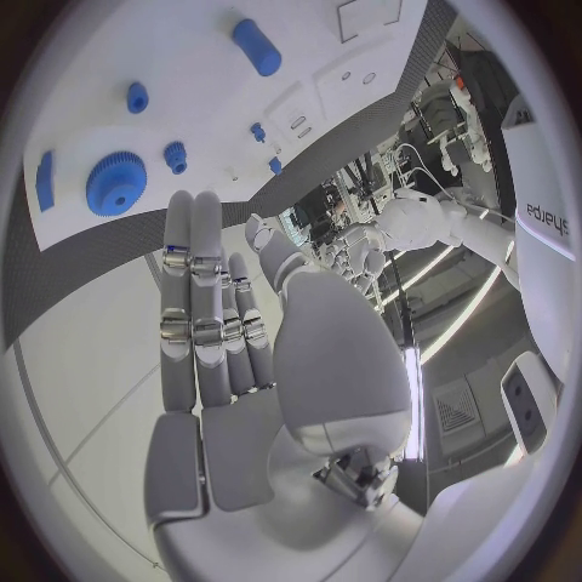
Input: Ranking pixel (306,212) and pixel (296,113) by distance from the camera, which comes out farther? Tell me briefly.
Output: Pixel (306,212).
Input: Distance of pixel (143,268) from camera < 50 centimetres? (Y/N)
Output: N
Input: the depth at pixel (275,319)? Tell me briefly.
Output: Pixel (275,319) sits about 128.7 centimetres away.
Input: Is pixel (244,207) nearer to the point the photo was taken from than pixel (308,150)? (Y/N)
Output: N
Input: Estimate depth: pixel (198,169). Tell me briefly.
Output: Pixel (198,169) sits about 17.7 centimetres away.
